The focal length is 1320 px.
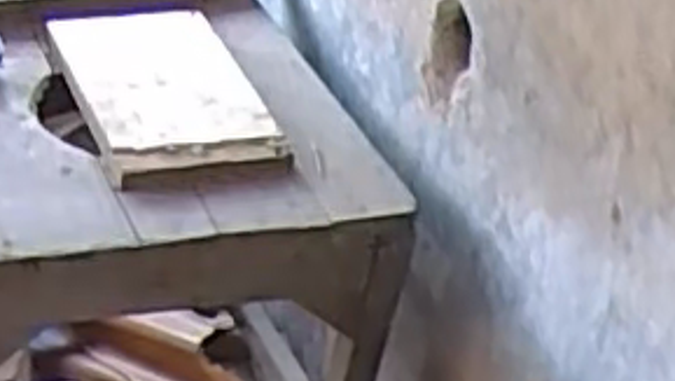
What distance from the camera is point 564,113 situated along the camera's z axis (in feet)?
3.393

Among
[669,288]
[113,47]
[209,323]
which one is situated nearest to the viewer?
[669,288]

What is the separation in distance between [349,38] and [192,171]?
0.257 metres

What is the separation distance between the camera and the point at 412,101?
120.8 cm

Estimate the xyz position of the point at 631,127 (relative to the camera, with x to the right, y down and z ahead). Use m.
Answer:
(0.204, -0.043, 0.955)

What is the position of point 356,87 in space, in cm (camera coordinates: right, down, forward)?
(1.7, -9.9, 129.6)

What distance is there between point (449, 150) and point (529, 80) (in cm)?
11.8

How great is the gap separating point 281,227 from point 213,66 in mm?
204

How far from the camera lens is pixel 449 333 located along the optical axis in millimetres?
1225

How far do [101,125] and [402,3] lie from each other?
291 mm

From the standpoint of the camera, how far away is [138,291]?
1.048 meters

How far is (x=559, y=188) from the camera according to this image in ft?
3.454

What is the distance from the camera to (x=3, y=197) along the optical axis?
41.19 inches

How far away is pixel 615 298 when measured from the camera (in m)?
0.996

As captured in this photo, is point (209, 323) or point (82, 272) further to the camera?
point (209, 323)

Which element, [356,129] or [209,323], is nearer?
[356,129]

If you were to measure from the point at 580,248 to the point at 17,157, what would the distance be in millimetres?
468

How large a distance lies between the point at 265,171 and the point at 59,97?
0.208 meters

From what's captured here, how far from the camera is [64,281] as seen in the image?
39.98 inches

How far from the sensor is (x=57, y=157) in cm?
110.3

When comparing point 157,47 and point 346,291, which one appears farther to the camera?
point 157,47

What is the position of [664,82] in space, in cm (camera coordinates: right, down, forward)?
(21.7, -7.1, 92.1)

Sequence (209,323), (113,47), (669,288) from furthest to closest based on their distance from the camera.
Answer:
(209,323) > (113,47) > (669,288)
